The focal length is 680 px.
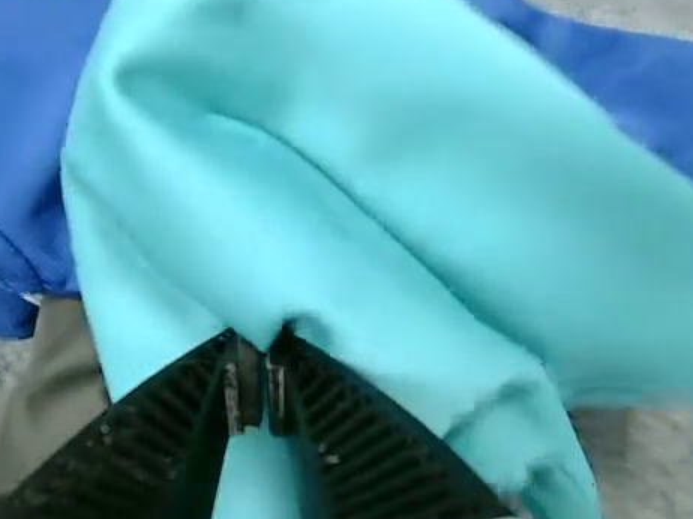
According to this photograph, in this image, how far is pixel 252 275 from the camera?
0.130 meters

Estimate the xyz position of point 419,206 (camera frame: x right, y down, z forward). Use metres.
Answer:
(0.015, -0.011, 0.144)

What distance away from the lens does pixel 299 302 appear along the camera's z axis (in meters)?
0.130

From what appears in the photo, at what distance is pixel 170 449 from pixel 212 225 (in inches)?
1.89

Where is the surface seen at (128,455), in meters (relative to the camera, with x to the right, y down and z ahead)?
(-0.030, 0.027, 0.094)

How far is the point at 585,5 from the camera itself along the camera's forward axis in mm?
253

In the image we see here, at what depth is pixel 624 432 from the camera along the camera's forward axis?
0.796 feet

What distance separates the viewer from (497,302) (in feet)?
0.488

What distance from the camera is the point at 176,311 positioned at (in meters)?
0.143

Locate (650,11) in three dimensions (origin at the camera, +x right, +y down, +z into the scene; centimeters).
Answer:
(11.0, -9.0, 25.6)

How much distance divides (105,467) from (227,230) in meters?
0.053

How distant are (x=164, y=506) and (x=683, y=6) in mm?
256

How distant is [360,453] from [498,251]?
0.207ft

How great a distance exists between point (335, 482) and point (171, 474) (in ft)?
0.072

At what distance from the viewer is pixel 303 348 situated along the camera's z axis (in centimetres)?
12.9

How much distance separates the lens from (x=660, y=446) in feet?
0.800

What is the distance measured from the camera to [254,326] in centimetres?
13.2
